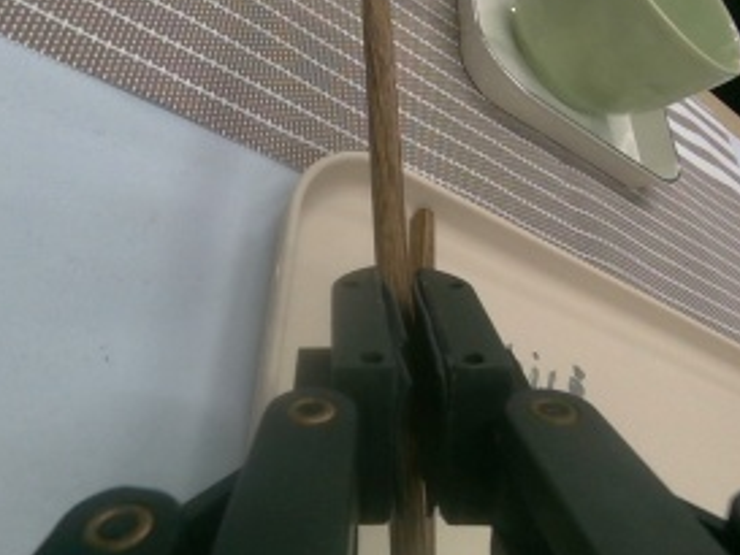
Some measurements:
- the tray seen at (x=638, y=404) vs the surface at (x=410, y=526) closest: the surface at (x=410, y=526)
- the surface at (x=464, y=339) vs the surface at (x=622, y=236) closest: the surface at (x=464, y=339)
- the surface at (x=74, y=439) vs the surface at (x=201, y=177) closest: the surface at (x=74, y=439)
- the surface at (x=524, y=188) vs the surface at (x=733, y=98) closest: the surface at (x=524, y=188)
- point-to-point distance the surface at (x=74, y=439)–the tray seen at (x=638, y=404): 0.21m
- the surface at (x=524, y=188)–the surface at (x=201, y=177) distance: 0.15m
